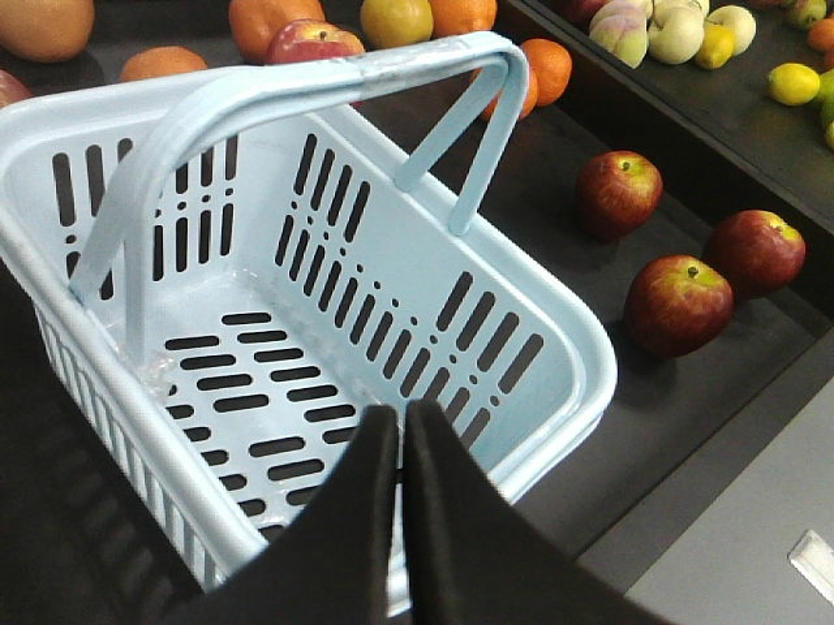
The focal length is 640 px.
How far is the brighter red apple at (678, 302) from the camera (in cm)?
49.0
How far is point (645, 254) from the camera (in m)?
0.64
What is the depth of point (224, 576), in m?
0.21
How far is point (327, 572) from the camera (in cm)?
6.6
